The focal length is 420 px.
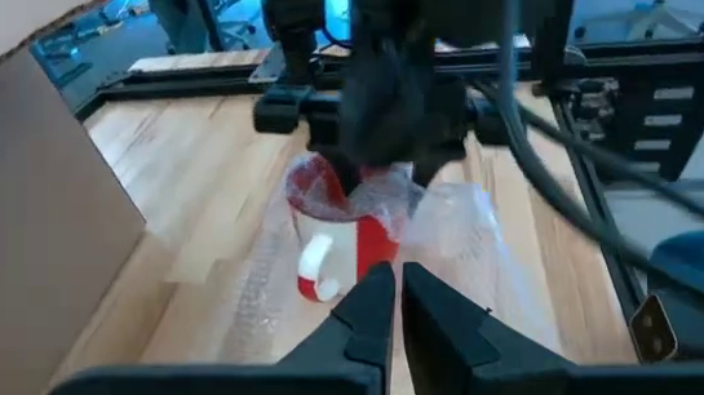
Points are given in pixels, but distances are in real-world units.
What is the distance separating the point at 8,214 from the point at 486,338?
36.9 centimetres

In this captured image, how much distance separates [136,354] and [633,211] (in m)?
1.52

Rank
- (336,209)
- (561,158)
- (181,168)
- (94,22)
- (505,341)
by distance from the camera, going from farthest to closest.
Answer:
(94,22)
(181,168)
(561,158)
(336,209)
(505,341)

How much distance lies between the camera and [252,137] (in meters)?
0.59

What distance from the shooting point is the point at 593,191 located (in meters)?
0.42

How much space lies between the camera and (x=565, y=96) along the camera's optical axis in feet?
1.82

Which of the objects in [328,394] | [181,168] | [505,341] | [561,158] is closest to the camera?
[328,394]

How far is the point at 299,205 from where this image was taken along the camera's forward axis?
0.970ft

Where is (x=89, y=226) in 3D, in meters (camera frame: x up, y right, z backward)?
(-0.027, -0.242, -0.388)

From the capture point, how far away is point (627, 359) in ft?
0.94

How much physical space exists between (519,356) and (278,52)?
760 mm

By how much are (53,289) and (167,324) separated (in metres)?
0.10

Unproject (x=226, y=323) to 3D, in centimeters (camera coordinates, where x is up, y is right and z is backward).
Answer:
(-10.9, -10.8, -36.0)

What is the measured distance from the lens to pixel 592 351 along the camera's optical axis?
296 millimetres

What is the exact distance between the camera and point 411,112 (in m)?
0.22

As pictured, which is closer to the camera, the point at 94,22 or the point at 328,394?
the point at 328,394

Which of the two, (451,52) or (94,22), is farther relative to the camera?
(94,22)

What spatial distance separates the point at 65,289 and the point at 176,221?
13.4cm

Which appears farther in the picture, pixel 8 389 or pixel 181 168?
pixel 181 168

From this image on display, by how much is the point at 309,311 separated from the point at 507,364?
316 millimetres

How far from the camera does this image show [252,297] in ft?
1.24

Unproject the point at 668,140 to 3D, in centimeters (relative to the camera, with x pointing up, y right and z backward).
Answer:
(8.3, 45.7, -59.1)

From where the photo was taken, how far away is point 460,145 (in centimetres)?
28.9
